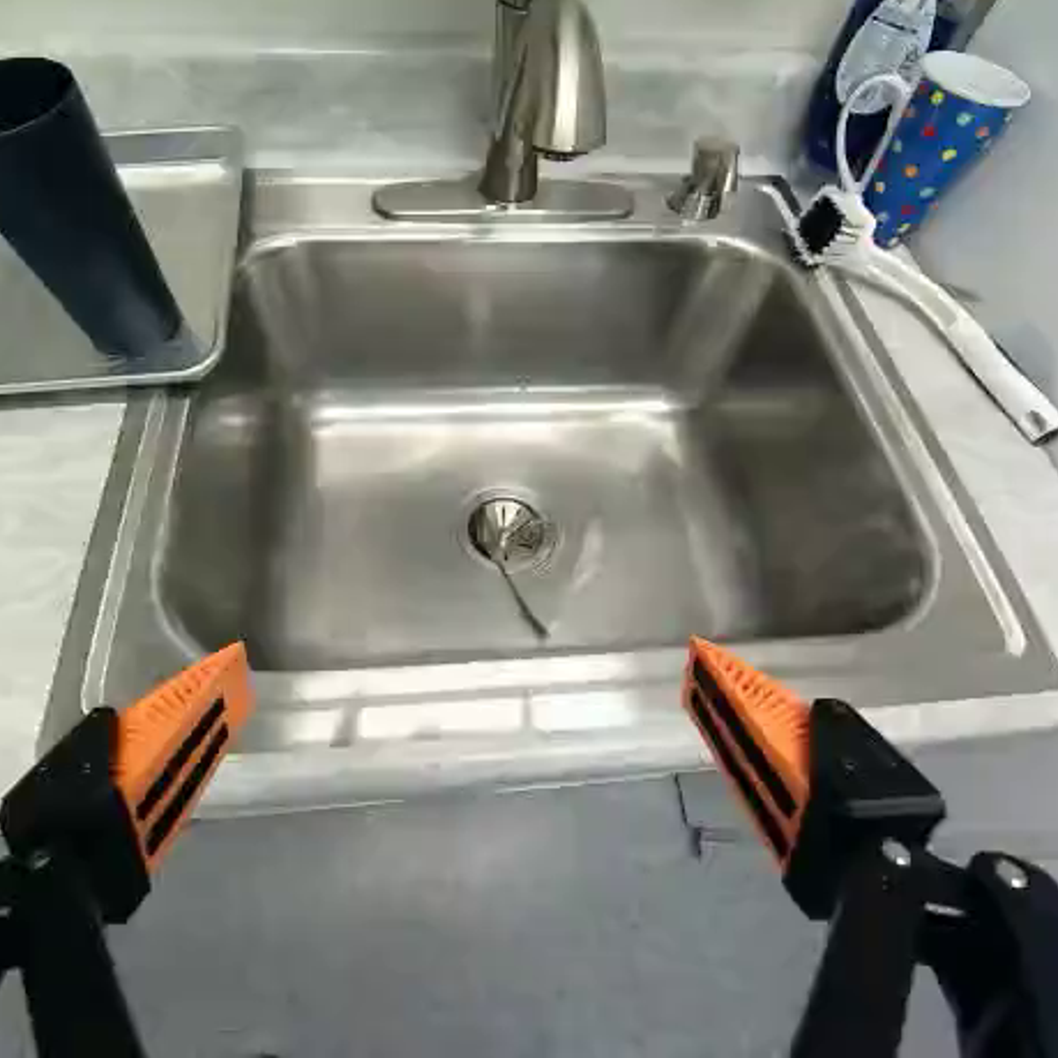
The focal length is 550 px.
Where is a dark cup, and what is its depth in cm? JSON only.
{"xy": [38, 125], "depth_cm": 28.4}
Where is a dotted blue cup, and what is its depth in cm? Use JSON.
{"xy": [964, 102], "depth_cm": 42.1}
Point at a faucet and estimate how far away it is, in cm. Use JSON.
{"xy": [545, 61], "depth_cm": 29.2}
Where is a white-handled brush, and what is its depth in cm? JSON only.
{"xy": [833, 233], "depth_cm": 49.1}
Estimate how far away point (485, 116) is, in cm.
54.8
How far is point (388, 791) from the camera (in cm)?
31.7
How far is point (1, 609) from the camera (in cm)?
34.0
